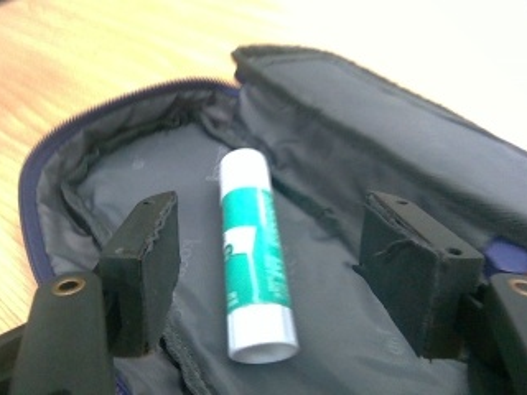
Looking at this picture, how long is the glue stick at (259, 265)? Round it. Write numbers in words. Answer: Ten centimetres
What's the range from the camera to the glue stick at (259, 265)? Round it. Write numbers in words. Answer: Fourteen centimetres
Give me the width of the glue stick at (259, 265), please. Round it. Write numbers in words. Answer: Two centimetres
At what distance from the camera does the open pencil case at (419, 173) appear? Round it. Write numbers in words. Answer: Fifteen centimetres
